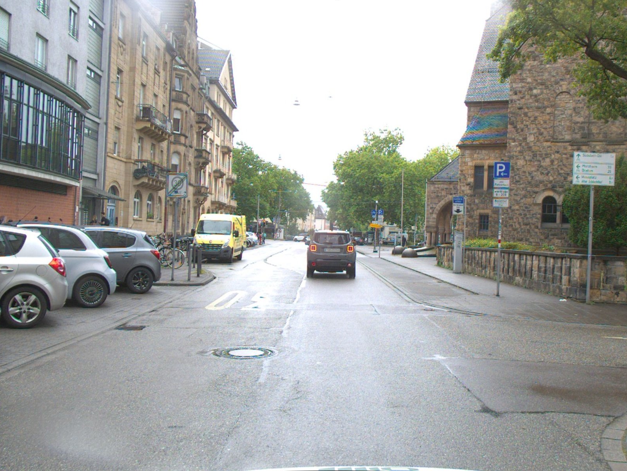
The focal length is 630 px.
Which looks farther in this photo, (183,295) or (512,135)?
(512,135)

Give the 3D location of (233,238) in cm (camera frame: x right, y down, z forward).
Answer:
(-411, 16, 3282)

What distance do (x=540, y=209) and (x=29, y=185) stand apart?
2897 cm

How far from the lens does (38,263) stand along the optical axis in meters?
9.92

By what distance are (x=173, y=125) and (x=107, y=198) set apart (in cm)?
2300

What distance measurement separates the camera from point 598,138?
32726mm

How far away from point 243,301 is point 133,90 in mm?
32449

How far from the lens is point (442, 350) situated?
8.43 m

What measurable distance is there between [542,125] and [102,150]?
2593 centimetres

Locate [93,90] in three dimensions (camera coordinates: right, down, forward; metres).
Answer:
(-13.10, -8.21, 38.14)

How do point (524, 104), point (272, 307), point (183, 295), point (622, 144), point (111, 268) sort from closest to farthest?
point (111, 268) → point (272, 307) → point (183, 295) → point (622, 144) → point (524, 104)

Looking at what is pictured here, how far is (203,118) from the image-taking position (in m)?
66.3

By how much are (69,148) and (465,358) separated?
28.6 metres

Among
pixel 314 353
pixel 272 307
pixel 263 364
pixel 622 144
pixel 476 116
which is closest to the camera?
pixel 263 364

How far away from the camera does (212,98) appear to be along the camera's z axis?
77.5m

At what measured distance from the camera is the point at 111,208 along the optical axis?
41987mm

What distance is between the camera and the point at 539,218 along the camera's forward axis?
3388 cm

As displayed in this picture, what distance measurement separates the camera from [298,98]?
40.1 metres

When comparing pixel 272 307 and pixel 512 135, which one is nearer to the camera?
pixel 272 307

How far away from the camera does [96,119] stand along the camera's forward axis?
38.5 m

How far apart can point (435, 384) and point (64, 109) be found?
1124 inches

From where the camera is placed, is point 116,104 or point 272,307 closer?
point 272,307

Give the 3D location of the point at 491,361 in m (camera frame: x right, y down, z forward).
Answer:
(2.20, 1.48, 7.77)
